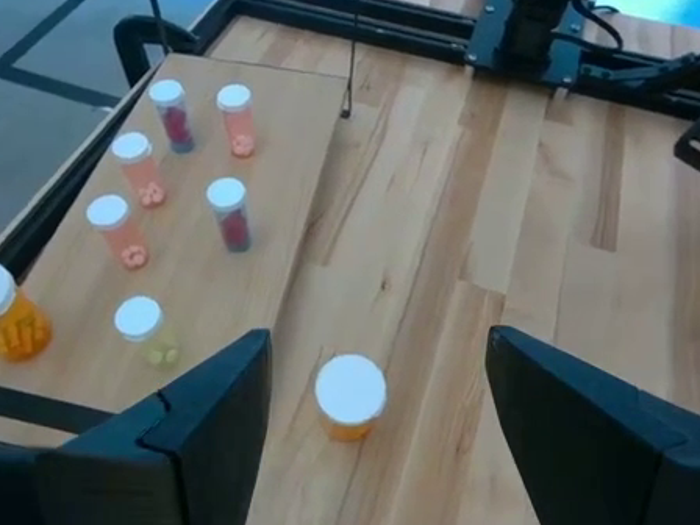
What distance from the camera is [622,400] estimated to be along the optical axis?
0.072m

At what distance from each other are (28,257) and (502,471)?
42.5 centimetres

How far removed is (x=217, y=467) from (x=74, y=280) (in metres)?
0.363

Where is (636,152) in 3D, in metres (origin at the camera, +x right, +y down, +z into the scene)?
(0.303, -0.117, 0.542)

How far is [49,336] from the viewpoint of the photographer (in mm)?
350

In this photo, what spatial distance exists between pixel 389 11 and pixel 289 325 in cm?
44.4

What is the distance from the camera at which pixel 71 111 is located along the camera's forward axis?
1731 millimetres

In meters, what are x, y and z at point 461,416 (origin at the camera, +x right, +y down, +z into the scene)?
(0.083, 0.115, 0.382)

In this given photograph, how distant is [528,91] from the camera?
0.589 m

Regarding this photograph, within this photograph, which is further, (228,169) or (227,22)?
(227,22)

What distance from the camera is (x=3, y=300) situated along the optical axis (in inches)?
11.65

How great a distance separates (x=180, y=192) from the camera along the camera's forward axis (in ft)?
1.408

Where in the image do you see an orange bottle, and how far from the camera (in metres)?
(352, 397), 0.317 metres

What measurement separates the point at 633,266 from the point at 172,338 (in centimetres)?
39.9

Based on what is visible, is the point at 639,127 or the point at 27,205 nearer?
the point at 27,205

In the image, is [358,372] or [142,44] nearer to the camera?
[358,372]

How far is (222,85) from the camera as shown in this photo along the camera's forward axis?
506 millimetres

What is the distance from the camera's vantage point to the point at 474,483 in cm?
35.6
